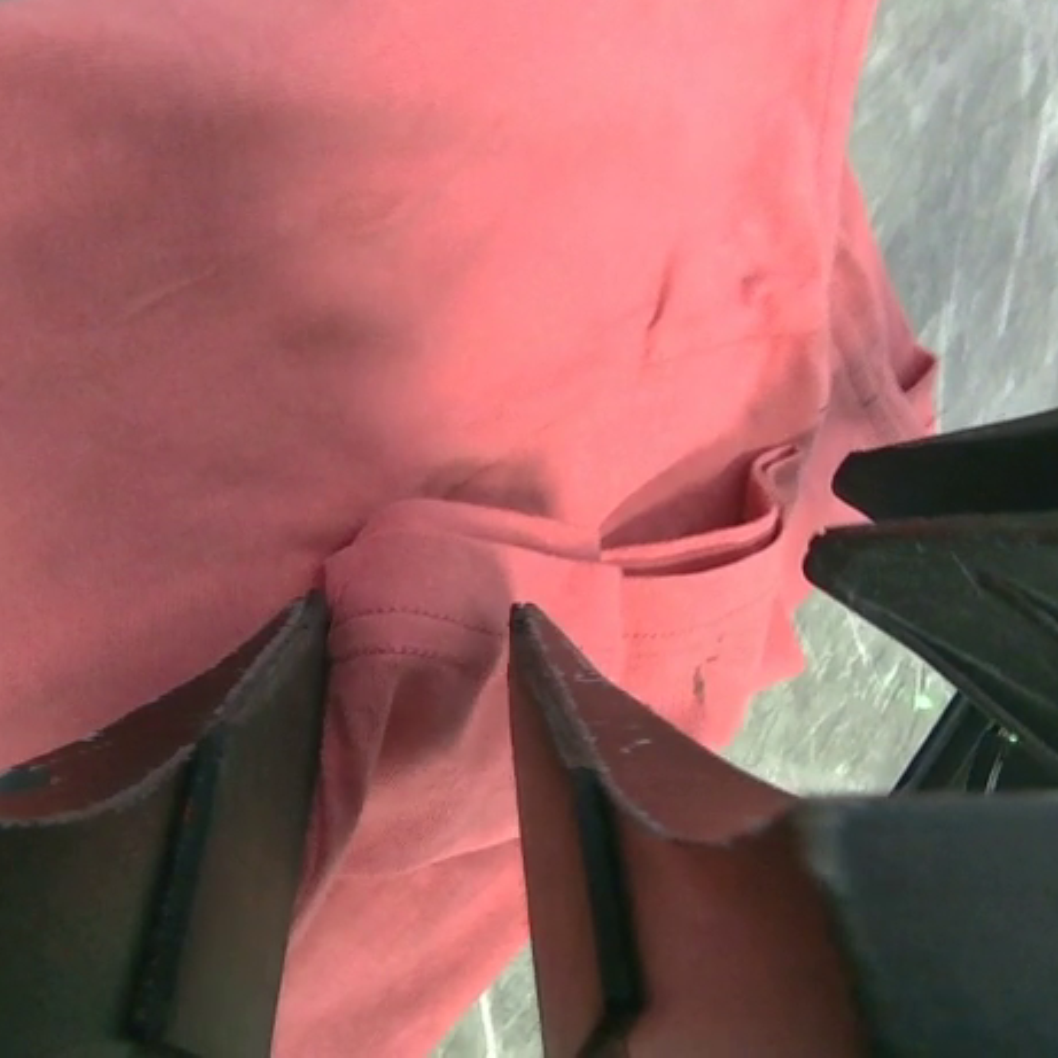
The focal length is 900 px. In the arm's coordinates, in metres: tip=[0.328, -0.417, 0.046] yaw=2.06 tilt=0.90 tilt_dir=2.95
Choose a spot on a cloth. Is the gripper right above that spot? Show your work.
Cloth: pixel (170, 294)
Going straight down, the gripper lands at: (415, 619)
Gap right in the image ≈ -0.033 m
Gap up in the image ≈ 0.051 m
Image right, in the arm's axes = (cos(yaw), sin(yaw)) = (cos(2.06), sin(2.06)) = (-0.470, 0.883)
Image up, in the arm's axes = (-sin(yaw), cos(yaw)) = (-0.883, -0.470)
Move = gap right × image right + gap up × image up = -0.033 × (-0.470, 0.883) + 0.051 × (-0.883, -0.470) = (-0.030, -0.053) m
Goal = tip + move = (0.328, -0.417) + (-0.030, -0.053) = (0.298, -0.470) m
Length of the move = √((-0.030)² + (-0.053)²) = 0.061 m
Lined up (within 0.02 m)? 0.061 ≥ 0.02, so no
